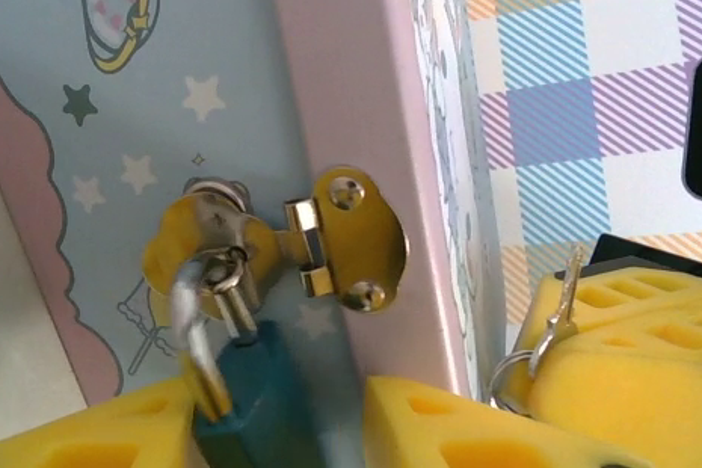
I need to know which of the key at (566, 311) and the gold hasp at (347, 243) is closer to the gripper fingertips.
=> the gold hasp
How far is the teal padlock at (263, 429) laterally from where the fingertips are?
=> left by 0.4 centimetres
